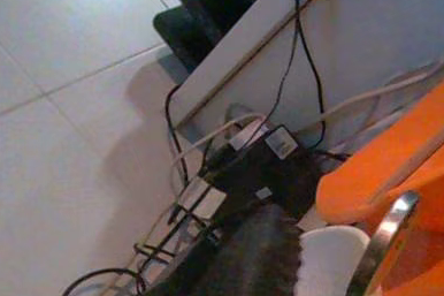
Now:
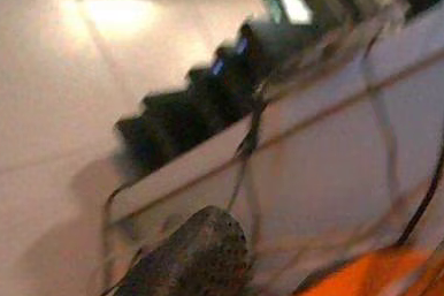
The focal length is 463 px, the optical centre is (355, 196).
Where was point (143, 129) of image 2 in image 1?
[181, 19]
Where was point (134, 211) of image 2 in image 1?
[194, 108]
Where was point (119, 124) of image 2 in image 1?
[156, 21]
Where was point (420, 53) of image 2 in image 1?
out of view
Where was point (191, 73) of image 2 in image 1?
out of view
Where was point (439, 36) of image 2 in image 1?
out of view
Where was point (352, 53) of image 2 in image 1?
out of view
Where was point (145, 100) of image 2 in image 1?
out of view
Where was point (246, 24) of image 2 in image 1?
out of view
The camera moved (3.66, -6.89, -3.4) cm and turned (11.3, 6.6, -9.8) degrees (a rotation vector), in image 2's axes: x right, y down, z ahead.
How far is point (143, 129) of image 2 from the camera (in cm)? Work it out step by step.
Same point in image 1: (181, 19)
Lens distortion: small
Without the rotation = (181, 19) rotated by (-11.3, -6.6, 9.8) degrees = (155, 81)
Parallax in y = 81 − 129 = -48 px
Pixels from centre = 81 − 196 = -115 px
Depth = (focal length × move down − pixels from centre × move ahead) ÷ parallax = (463 × (-6.89) − (-115) × (-3.4)) ÷ (-48) = (-3190.07 − 391) ÷ (-48) = -3581.07 ÷ (-48) = 74.6 cm
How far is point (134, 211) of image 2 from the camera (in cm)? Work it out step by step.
Same point in image 1: (194, 108)
Lens distortion: small
Without the rotation = (194, 108) rotated by (-11.3, -6.6, 9.8) degrees = (147, 167)
Parallax in y = 167 − 211 = -44 px
Pixels from centre = 167 − 196 = -29 px
Depth = (focal length × move down − pixels from centre × move ahead) ÷ parallax = (463 × (-6.89) − (-29) × (-3.4)) ÷ (-44) = (-3190.07 − 98.6) ÷ (-44) = -3288.67 ÷ (-44) = 74.7 cm
